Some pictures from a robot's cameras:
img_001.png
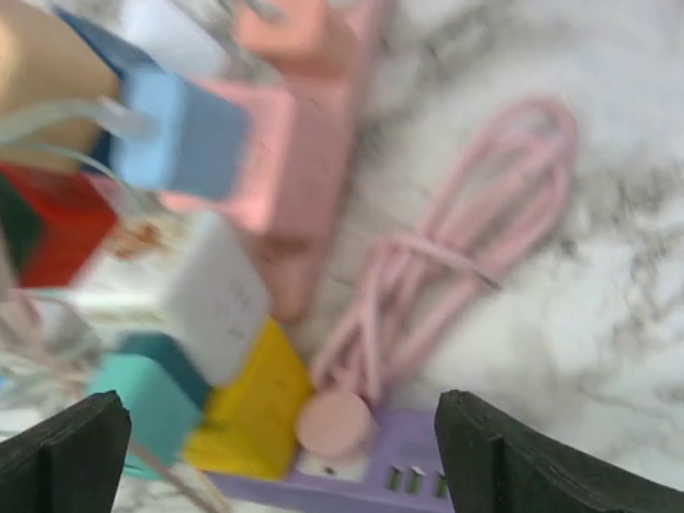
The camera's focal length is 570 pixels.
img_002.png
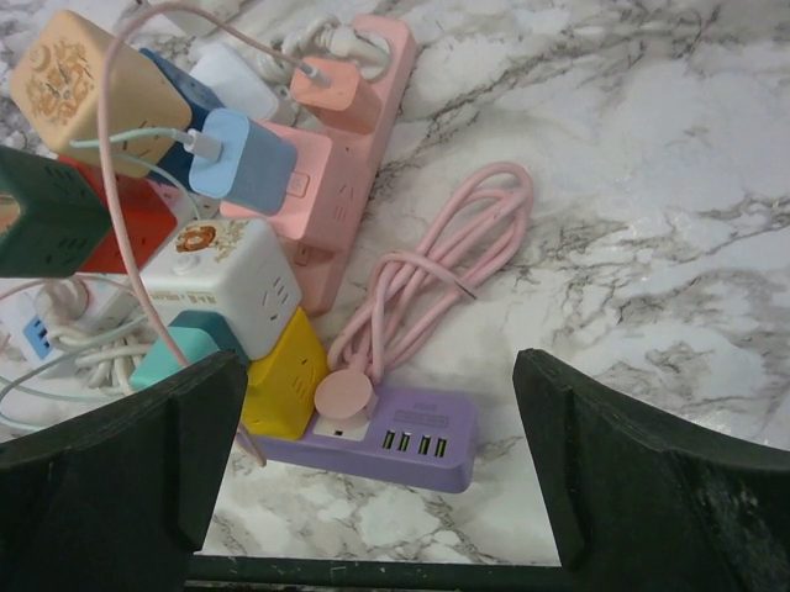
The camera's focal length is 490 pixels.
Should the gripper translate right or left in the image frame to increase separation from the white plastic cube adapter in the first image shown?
Right
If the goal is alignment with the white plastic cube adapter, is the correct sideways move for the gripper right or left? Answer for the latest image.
Left
